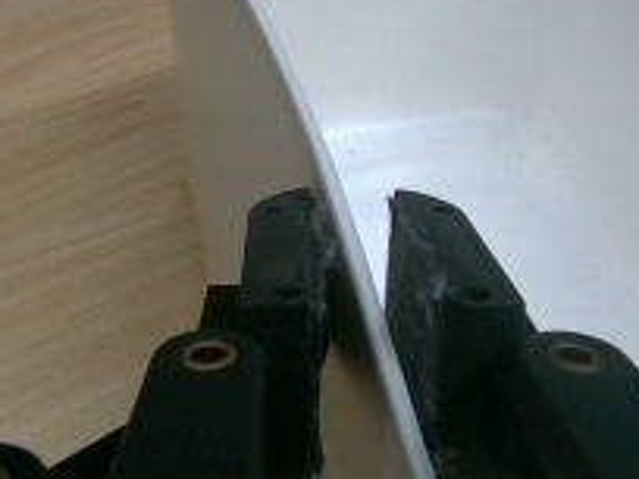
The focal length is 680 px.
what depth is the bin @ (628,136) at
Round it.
approx. 28cm
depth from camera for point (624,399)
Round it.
approx. 7cm
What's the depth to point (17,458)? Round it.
approx. 6cm
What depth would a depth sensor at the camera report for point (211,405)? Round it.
approx. 6cm
